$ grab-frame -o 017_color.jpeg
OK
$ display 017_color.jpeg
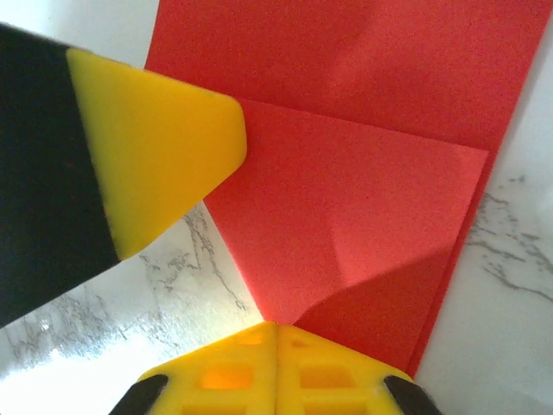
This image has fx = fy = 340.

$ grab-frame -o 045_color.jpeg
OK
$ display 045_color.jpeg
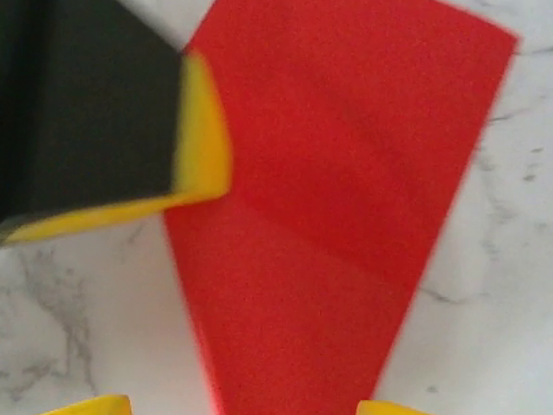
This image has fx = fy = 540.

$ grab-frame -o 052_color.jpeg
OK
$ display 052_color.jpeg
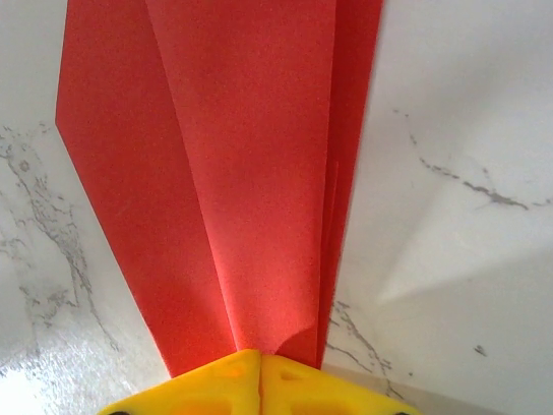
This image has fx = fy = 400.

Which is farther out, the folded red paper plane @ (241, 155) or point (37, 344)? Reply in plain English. Point (37, 344), I'd say.
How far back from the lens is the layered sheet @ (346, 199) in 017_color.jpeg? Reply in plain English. 7.8 cm, roughly.
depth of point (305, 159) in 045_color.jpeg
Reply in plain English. Close to 18.0 cm.
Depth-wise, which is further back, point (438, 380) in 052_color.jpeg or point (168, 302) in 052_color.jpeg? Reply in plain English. Point (168, 302) in 052_color.jpeg is deeper.
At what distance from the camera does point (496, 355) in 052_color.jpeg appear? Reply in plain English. Its depth is about 7.1 cm.
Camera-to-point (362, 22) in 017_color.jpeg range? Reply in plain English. It's about 7.3 cm away.
